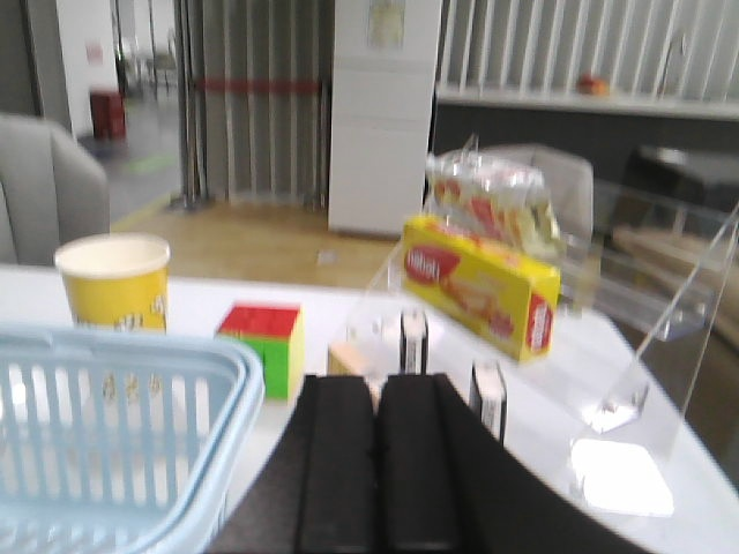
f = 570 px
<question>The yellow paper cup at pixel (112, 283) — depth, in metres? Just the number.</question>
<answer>0.596</answer>
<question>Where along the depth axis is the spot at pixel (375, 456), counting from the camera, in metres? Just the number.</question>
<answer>0.092</answer>
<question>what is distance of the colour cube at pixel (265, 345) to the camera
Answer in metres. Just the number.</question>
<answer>0.654</answer>
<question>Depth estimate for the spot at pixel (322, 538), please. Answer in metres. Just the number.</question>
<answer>0.071</answer>
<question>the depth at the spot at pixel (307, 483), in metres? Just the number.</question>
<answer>0.081</answer>
